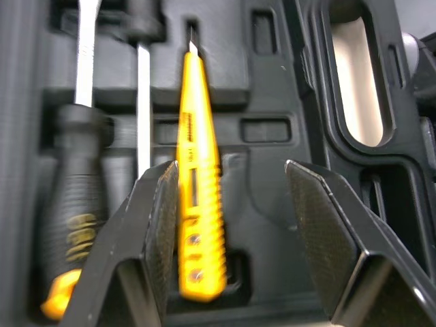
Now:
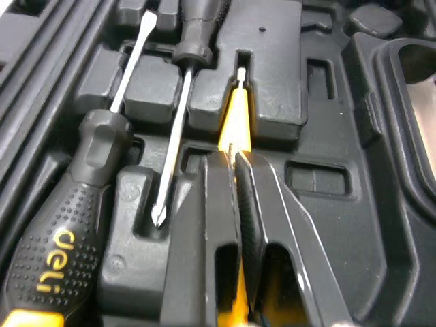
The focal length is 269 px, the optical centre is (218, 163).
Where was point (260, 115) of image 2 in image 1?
[212, 85]
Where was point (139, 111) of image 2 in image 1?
[107, 96]
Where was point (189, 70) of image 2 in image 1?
[141, 46]
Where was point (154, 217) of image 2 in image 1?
hidden
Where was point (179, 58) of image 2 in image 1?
[129, 35]
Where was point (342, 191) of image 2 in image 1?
[285, 137]
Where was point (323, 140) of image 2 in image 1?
[268, 96]
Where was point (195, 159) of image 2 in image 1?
[164, 130]
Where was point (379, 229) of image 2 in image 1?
[312, 163]
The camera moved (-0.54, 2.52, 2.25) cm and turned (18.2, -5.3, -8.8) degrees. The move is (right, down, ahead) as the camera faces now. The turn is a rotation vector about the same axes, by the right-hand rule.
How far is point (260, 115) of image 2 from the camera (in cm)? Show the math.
In image 1: (212, 85)
Lens distortion: small
With the camera's turn undone = (212, 85) rotated by (-18.2, 5.3, 8.8) degrees = (242, 174)
Parallax in y = 174 - 115 = 59 px
Pixels from centre = 174 - 163 = 11 px
Depth = (focal length * move down - pixels from centre * move ahead) / parallax = (269 * 2.52 - 11 * 2.25) / 59 = (677.88 - 24.75) / 59 = 653.13 / 59 = 11.1 cm
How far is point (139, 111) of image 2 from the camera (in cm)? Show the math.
In image 1: (107, 96)
Lens distortion: small
With the camera's turn undone = (107, 96) rotated by (-18.2, 5.3, 8.8) degrees = (143, 170)
Parallax in y = 170 - 111 = 59 px
Pixels from centre = 170 - 163 = 7 px
Depth = (focal length * move down - pixels from centre * move ahead) / parallax = (269 * 2.52 - 7 * 2.25) / 59 = (677.88 - 15.75) / 59 = 662.13 / 59 = 11.2 cm
